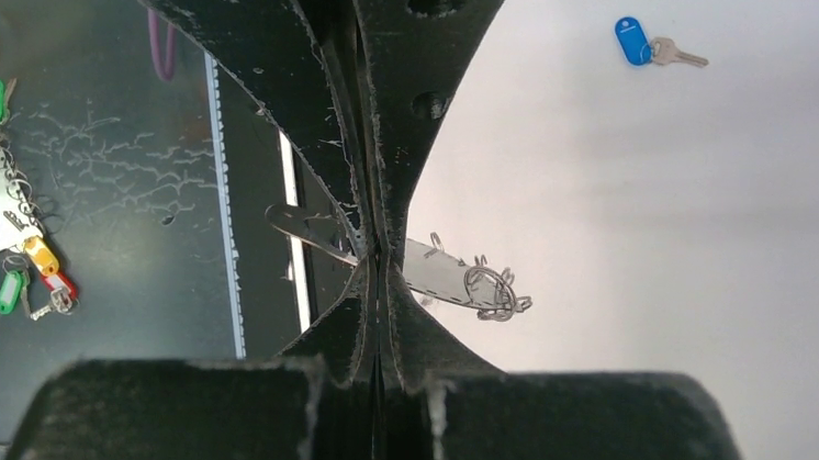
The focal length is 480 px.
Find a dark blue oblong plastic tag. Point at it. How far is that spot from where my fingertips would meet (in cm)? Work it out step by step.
Where the fingertips would meet: pixel (377, 267), depth: about 14.9 cm
Dark blue oblong plastic tag: pixel (639, 53), depth: about 43.5 cm
Ahead = object depth - fingertip depth = 43.5 - 14.9 = 28.6 cm
Right of the fingertips: about 23.9 cm
Down from the fingertips: about -16.5 cm
Total distance = sqrt(ahead^2 + right^2 + down^2) = sqrt(28.6^2 + 23.9^2 + (-16.5)^2) = 40.8 cm
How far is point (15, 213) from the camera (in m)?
0.499
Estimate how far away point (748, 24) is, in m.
0.431
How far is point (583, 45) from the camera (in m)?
0.447
